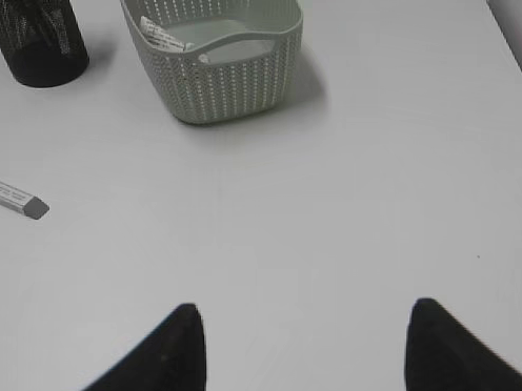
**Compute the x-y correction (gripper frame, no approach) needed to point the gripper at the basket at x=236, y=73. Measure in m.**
0.057 m to the left, then 0.014 m up.

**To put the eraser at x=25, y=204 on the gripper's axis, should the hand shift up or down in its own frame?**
Down.

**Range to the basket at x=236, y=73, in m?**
0.447 m.

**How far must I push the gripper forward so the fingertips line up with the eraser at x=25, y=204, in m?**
0.297 m.

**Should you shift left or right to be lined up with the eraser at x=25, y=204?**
Left.

